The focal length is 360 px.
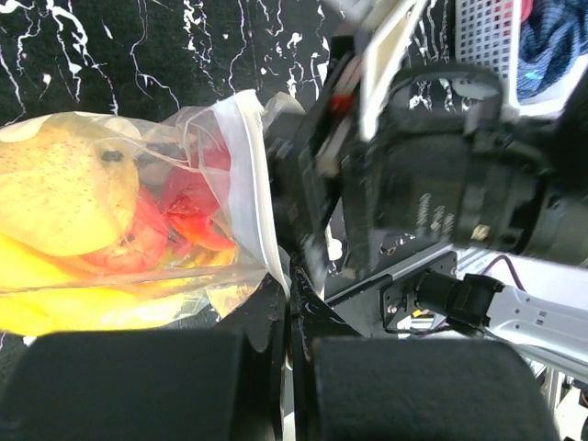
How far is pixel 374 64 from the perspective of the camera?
5.12 inches

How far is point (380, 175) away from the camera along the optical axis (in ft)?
0.463

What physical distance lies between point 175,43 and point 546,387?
1431 mm

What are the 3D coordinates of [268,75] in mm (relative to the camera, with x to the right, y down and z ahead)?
(-27, -153, 368)

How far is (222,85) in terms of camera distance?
341 mm

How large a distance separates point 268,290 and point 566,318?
1.386ft

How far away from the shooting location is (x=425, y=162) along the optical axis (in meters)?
0.137

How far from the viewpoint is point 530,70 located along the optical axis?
1.691 feet

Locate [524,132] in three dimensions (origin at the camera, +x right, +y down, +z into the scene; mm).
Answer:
(84, -34, 130)

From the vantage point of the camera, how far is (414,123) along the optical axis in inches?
5.48

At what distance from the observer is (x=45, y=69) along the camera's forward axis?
0.260 m

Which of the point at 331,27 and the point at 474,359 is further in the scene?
the point at 331,27

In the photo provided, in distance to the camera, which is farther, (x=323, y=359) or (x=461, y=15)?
(x=461, y=15)

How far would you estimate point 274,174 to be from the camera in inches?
4.93

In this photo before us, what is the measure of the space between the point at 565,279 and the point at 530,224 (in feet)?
2.462

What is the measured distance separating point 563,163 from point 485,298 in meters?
0.411

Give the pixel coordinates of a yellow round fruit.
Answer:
[64,193]

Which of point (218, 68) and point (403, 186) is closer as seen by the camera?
point (403, 186)
